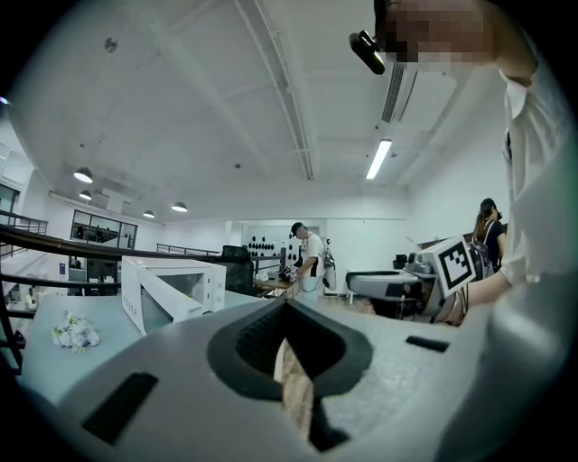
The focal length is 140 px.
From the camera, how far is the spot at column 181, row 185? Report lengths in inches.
153.2 in.
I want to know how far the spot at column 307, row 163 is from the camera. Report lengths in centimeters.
322.5 cm.
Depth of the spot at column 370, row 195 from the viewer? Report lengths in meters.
3.553 m.
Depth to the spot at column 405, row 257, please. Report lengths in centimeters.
296.1 cm.
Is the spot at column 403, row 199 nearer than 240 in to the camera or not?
Yes.
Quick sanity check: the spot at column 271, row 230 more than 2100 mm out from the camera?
Yes.
